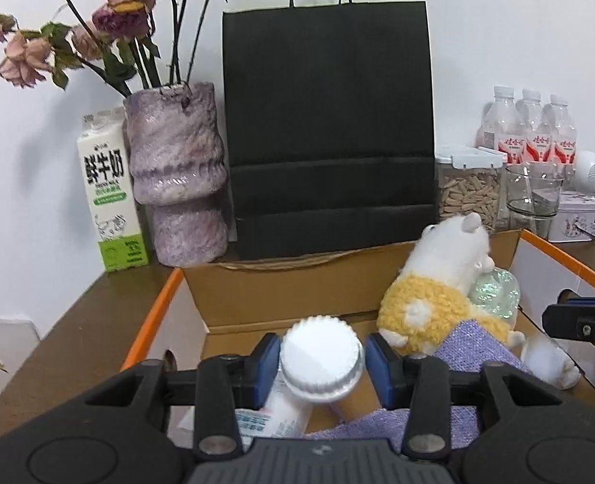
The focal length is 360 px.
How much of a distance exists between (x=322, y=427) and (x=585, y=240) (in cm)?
49.7

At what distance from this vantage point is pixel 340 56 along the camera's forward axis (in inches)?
14.95

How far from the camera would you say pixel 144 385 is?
0.081m

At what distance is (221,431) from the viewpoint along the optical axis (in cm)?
6.4

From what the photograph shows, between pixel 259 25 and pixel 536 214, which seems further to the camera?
pixel 536 214

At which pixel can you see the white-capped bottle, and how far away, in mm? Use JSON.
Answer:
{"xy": [321, 363], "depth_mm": 146}

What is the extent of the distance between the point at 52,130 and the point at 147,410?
25.49 inches

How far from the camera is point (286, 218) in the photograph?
0.445 meters

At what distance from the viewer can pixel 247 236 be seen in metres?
0.452

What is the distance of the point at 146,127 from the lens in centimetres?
39.5

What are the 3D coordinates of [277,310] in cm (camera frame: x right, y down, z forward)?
(-1.8, 6.1, 31.5)

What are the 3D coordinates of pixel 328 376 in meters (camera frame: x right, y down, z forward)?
(0.012, 0.056, 0.142)

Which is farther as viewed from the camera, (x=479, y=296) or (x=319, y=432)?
(x=479, y=296)

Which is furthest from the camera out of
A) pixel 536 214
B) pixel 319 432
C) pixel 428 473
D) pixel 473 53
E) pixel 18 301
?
pixel 18 301

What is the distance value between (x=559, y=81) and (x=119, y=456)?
2.380 feet

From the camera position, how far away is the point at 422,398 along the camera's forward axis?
7.4 cm

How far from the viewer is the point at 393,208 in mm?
438

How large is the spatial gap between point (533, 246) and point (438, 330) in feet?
0.514
